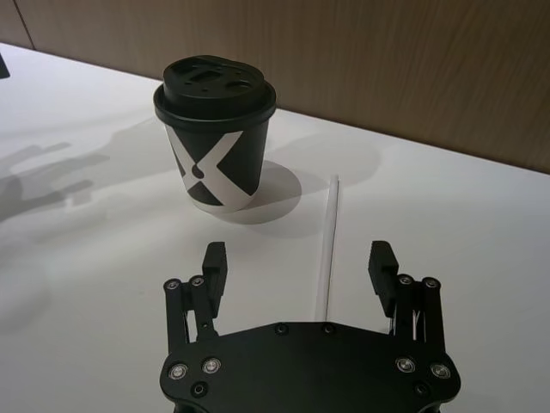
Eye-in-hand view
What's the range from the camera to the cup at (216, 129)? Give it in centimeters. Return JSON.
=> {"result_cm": 22.8}
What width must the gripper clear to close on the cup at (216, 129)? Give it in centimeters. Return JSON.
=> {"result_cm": 7.9}
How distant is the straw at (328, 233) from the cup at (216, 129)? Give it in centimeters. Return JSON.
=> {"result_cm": 13.0}
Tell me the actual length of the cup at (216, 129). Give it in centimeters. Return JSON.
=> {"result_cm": 11.8}
